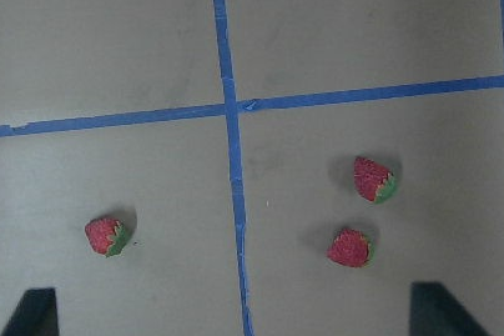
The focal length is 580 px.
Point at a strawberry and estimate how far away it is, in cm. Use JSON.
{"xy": [374, 181], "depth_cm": 46.6}
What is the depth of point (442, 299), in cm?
13.3
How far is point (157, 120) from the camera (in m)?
0.493
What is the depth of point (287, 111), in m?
0.492
